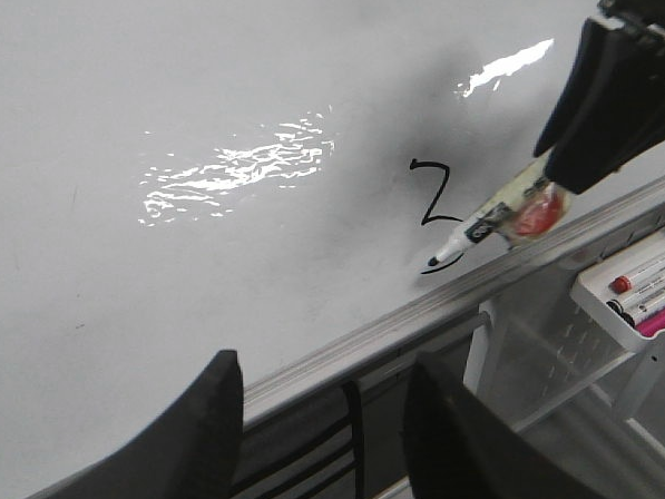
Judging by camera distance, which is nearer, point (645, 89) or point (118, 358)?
point (645, 89)

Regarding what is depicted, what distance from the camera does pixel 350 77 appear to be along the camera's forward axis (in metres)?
0.311

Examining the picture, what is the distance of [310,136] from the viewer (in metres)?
0.304

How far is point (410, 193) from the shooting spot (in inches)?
13.14

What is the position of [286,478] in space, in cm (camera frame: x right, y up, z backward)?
(-3.6, -18.2, -44.5)

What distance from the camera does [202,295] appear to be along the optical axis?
28.8 centimetres

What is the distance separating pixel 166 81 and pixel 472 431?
242mm

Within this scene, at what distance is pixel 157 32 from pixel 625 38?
21.0 centimetres

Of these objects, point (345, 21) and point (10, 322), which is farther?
point (345, 21)

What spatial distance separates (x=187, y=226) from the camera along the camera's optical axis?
28.2 centimetres

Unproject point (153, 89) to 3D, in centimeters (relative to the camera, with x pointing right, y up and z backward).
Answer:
(-8.8, 7.9, -26.9)

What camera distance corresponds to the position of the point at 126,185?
26.7 cm

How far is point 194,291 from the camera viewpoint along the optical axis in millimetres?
287

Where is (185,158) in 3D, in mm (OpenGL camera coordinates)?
(-75, 46, -279)

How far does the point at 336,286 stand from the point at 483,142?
13.4 centimetres

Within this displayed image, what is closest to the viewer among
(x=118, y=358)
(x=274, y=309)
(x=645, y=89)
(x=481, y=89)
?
(x=645, y=89)

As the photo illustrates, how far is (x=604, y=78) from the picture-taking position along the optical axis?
233 mm

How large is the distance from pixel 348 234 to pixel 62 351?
0.159 m

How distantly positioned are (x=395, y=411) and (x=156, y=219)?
0.337m

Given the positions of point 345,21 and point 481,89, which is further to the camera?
point 481,89

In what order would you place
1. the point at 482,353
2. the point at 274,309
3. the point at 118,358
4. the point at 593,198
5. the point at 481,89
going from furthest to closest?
the point at 482,353 → the point at 593,198 → the point at 481,89 → the point at 274,309 → the point at 118,358

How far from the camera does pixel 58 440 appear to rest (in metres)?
0.267

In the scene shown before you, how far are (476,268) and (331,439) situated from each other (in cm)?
19.2
